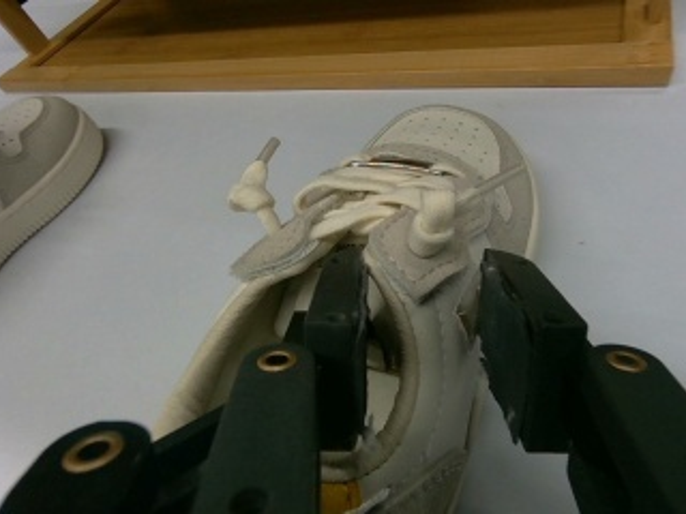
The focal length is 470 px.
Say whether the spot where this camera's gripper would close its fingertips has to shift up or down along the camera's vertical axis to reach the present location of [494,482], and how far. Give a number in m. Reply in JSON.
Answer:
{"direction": "down", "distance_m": 0.055}

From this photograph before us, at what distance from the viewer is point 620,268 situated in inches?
5.84

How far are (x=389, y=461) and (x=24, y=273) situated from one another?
23.0cm

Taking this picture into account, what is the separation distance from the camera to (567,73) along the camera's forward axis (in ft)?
0.672

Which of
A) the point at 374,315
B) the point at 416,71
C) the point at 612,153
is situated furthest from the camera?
the point at 416,71

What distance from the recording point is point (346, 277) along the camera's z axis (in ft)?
0.276

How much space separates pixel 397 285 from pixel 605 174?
0.430 feet

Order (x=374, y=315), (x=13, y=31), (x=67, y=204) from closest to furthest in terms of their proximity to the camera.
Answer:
(x=374, y=315), (x=67, y=204), (x=13, y=31)

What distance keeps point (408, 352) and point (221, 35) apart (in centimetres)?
32.4

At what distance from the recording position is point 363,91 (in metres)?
0.255

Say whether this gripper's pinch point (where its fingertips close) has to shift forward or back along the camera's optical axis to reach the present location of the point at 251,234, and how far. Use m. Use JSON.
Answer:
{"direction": "forward", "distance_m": 0.100}

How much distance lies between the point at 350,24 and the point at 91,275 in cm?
21.0

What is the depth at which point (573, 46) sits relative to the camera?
0.211 m

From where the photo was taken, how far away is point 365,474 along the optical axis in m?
0.083

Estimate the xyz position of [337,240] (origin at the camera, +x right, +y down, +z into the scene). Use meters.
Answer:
(-0.001, -0.004, 0.103)

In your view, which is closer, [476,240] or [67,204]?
[476,240]

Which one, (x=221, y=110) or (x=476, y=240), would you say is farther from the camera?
(x=221, y=110)

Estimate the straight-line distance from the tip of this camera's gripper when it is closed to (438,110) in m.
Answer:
0.086

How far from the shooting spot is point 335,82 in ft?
0.852

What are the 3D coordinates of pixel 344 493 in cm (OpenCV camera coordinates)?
(0.0, 4.2, 8.2)

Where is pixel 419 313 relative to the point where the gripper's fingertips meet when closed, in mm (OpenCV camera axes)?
(-5, 4, -24)

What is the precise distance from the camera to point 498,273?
0.088 meters

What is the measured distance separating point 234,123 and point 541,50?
16.8 cm

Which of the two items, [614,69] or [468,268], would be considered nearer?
[468,268]

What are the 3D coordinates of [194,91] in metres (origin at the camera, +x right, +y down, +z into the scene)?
(-0.095, -0.107, 0.309)

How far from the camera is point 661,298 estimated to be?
0.138 m

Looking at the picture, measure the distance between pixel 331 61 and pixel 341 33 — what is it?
3.9 cm
